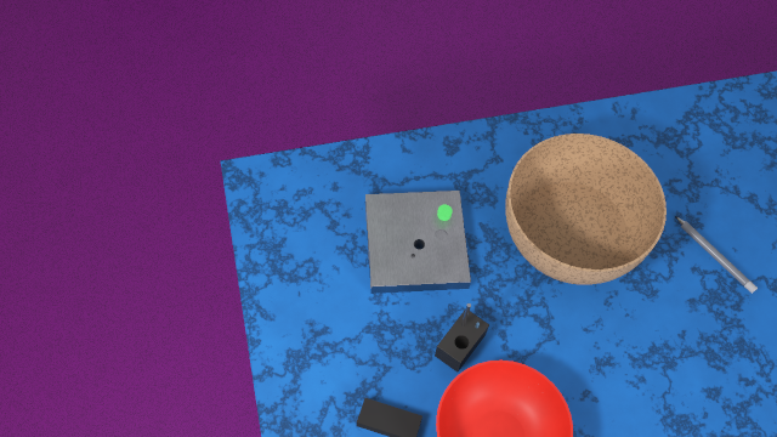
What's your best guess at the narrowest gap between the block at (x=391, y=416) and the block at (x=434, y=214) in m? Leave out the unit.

0.145

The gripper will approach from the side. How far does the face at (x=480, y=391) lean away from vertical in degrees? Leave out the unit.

48

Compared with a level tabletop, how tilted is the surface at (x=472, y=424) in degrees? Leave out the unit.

6

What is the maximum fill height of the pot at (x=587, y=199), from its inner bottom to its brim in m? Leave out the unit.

0.083

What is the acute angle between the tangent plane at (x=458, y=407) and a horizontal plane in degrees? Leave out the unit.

45

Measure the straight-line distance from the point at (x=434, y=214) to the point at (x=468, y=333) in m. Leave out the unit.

0.180

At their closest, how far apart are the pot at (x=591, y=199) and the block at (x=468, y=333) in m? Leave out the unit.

0.100

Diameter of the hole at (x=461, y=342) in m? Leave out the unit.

0.018

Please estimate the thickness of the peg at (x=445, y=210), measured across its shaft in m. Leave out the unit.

0.019

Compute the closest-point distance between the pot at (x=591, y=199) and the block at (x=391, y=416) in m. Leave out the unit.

0.241

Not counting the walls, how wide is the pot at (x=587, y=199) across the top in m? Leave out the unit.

0.198

